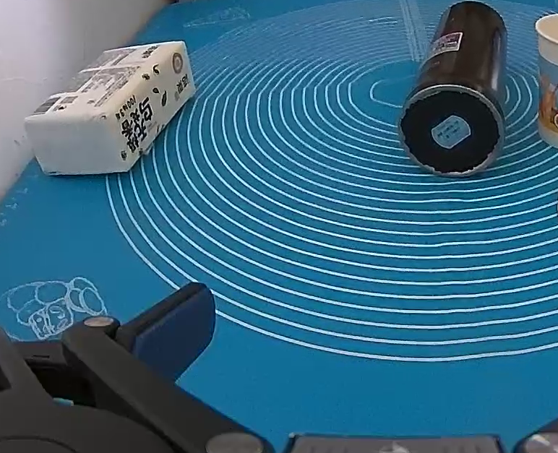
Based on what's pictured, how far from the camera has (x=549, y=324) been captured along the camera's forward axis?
0.235m

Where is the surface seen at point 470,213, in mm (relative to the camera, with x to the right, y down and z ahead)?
(113, -7, 307)

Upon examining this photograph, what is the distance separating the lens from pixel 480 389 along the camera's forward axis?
21.8cm

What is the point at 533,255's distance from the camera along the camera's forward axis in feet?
0.889

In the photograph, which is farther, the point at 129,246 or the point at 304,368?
the point at 129,246

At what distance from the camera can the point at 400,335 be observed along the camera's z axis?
0.250 metres

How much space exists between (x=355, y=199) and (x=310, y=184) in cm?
3.5

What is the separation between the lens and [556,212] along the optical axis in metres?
0.292

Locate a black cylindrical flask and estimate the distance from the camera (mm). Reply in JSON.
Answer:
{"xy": [457, 91], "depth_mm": 300}

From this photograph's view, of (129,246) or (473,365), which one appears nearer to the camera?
(473,365)

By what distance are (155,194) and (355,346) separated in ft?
0.615

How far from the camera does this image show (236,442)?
68 mm

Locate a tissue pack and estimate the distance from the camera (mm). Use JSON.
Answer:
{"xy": [113, 109], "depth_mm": 360}

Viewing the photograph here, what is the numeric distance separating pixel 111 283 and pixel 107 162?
0.108 meters

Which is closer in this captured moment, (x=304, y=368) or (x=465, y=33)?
(x=304, y=368)

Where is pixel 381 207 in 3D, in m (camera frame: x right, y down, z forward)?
(0.062, -0.011, 0.324)

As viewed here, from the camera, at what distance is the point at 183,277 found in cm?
30.5

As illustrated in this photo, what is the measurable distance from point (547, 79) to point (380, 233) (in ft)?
0.512

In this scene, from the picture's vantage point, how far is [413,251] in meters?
0.291
